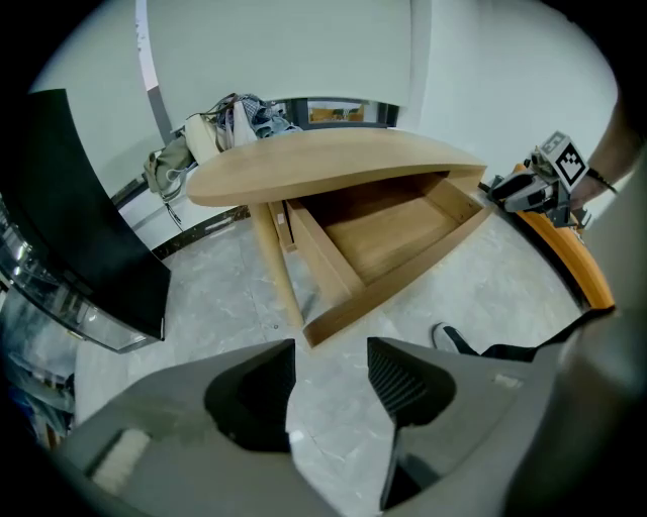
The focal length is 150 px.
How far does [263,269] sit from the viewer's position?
25.06 inches

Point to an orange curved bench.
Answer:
[571,257]

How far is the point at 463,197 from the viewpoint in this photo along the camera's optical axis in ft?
0.780

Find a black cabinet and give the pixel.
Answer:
[86, 213]

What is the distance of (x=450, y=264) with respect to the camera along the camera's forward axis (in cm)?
61.6

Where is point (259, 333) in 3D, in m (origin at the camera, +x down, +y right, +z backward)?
(0.248, -0.234, -0.468)

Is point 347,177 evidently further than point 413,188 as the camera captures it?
No

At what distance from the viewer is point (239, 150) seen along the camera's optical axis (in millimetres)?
301

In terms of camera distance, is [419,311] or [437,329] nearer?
[437,329]

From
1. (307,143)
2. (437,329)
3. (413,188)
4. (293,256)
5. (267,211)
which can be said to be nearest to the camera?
(267,211)

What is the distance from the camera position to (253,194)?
0.440 feet

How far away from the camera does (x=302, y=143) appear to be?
270mm

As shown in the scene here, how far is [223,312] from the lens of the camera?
512 mm

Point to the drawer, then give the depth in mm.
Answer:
(389,243), 229 mm

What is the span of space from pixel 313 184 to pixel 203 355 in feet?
2.145

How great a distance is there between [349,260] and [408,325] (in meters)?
0.418

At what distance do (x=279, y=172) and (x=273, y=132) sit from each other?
2.497ft

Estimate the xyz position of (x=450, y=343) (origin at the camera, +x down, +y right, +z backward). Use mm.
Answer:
(253, 374, -357)

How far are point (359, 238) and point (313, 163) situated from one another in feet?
0.418

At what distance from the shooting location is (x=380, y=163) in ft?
0.565
